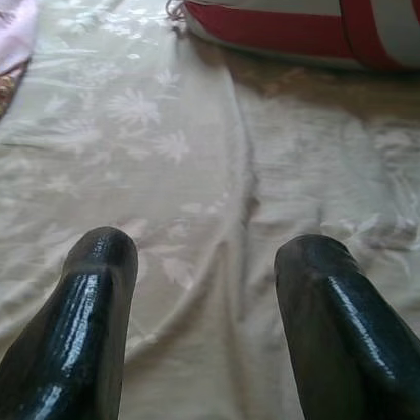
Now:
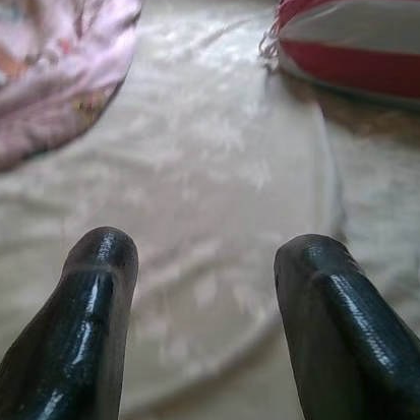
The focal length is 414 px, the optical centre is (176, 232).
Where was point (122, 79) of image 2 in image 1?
[29, 57]
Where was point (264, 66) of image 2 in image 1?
[173, 29]
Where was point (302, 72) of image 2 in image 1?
[209, 35]
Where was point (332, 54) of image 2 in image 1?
[234, 17]
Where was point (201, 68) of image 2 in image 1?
[110, 37]
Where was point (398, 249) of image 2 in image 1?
[303, 205]
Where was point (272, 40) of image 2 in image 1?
[177, 1]
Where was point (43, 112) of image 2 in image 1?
out of view
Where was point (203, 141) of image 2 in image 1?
[120, 118]
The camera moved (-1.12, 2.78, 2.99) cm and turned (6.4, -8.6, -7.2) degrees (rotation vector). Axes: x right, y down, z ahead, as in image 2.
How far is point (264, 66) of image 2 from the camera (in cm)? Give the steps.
In image 1: (173, 29)
Lens distortion: small
Without the rotation = (173, 29) rotated by (-6.4, 8.6, 7.2) degrees = (256, 86)
Shift in y = 86 - 66 = 20 px
Pixels from centre = 86 - 232 = -146 px
Depth = (focal length * move down - pixels from centre * move ahead) / shift = (414 * 2.78 - (-146) * 2.99) / 20 = (1150.92 - (-436.54)) / 20 = 1587.46 / 20 = 79.4 cm
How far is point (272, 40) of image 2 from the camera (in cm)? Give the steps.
In image 1: (177, 1)
Lens distortion: small
Without the rotation = (177, 1) rotated by (-6.4, 8.6, 7.2) degrees = (263, 61)
Shift in y = 61 - 40 = 21 px
Pixels from centre = 61 - 232 = -171 px
Depth = (focal length * move down - pixels from centre * move ahead) / shift = (414 * 2.78 - (-171) * 2.99) / 21 = (1150.92 - (-511.29)) / 21 = 1662.21 / 21 = 79.2 cm
